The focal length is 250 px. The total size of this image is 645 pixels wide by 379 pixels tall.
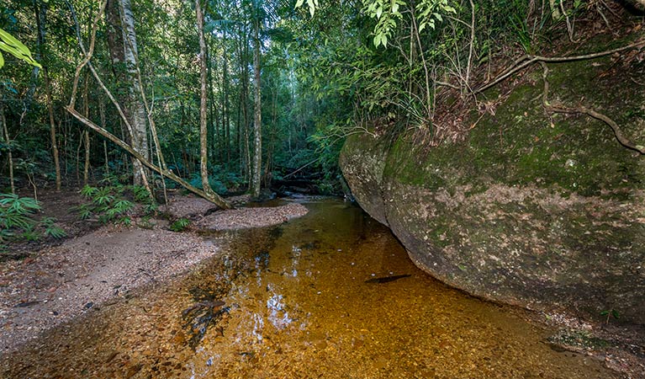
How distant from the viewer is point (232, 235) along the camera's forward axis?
733cm

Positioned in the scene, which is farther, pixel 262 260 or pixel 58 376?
pixel 262 260

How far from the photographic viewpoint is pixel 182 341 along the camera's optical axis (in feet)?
10.5

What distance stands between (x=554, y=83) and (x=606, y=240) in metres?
2.27

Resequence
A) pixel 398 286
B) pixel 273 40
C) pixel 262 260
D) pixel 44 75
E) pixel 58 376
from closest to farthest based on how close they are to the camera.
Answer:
pixel 58 376
pixel 398 286
pixel 262 260
pixel 44 75
pixel 273 40

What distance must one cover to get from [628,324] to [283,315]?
441cm

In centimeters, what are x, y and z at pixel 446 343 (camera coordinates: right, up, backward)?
(160, -197, -321)

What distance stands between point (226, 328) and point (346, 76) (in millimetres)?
5519

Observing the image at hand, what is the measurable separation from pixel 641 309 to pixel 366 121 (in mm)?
6707

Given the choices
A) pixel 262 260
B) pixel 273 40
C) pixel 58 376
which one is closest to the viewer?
pixel 58 376

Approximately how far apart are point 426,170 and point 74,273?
6670 millimetres

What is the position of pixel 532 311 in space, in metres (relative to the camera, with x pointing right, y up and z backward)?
(3.10, -1.79, -3.68)

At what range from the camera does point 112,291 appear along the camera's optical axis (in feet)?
13.6

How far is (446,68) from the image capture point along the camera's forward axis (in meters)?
4.93

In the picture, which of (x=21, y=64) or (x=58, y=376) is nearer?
(x=58, y=376)

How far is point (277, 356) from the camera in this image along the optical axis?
302 centimetres

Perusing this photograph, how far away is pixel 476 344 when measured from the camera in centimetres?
318

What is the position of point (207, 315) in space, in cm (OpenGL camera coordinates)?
(-171, -187, -371)

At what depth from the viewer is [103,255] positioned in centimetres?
513

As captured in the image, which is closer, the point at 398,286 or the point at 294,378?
the point at 294,378

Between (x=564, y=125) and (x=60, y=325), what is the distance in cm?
737

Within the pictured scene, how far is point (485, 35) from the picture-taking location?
16.0 feet

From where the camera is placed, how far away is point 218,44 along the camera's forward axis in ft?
57.9
